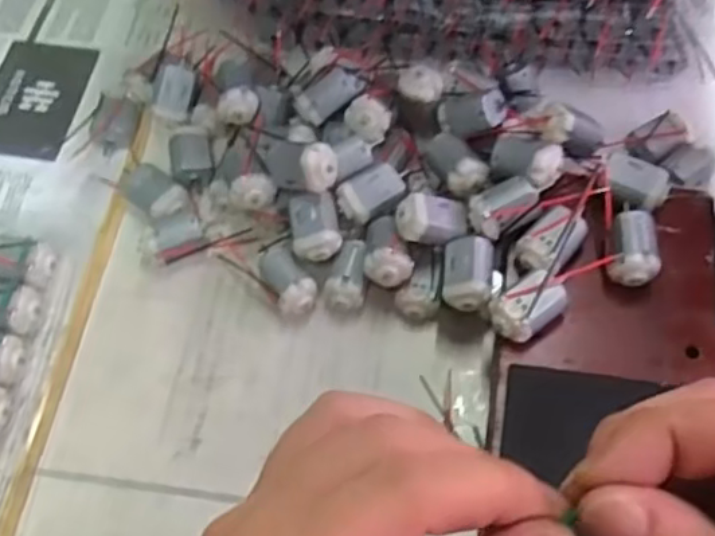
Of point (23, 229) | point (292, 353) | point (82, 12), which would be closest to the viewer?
point (292, 353)

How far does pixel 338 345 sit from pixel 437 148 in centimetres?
9.4

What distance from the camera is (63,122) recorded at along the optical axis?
1.314ft

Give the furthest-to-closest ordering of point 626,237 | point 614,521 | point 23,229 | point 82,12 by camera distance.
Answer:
point 82,12 → point 23,229 → point 626,237 → point 614,521

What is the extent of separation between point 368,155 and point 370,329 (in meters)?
0.075

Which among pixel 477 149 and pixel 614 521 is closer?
pixel 614 521

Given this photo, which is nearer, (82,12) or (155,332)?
(155,332)

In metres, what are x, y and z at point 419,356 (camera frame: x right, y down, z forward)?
(0.026, 0.037, 0.333)

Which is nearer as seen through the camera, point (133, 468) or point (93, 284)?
point (133, 468)

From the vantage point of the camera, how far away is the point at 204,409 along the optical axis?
1.067 ft

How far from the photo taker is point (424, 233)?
31.7 cm

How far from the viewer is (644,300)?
0.312m

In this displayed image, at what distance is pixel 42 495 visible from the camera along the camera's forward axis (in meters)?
0.310

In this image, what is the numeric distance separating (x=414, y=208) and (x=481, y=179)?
0.038 metres

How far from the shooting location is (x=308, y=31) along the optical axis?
1.320ft

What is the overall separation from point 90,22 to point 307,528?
1.105ft

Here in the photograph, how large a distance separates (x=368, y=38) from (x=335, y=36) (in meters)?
0.017

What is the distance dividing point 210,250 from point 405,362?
0.333ft

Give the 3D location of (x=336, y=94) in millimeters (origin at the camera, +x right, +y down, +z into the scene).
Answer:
(-9, -75, 347)

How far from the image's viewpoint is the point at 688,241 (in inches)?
12.64

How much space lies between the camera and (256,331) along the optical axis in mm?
342

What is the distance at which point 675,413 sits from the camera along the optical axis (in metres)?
0.193

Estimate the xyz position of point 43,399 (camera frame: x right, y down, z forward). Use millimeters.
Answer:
(-127, 53, 329)
